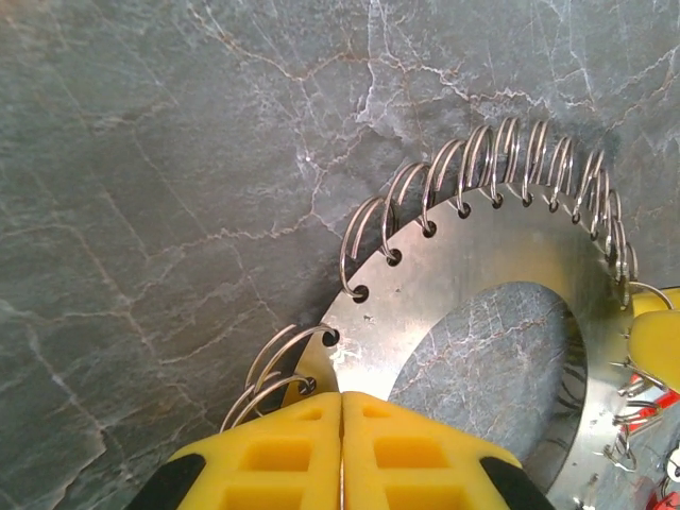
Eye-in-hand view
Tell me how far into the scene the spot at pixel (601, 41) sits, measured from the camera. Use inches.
Approx. 5.1 inches
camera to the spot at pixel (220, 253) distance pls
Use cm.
Approx. 8.1 centimeters
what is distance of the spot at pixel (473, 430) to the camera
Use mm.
Approx. 131 millimeters
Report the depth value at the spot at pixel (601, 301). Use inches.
Approx. 5.8 inches
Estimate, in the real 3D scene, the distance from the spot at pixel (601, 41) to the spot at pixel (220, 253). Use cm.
Approx. 13.5 centimeters
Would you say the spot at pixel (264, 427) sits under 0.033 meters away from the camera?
Nope
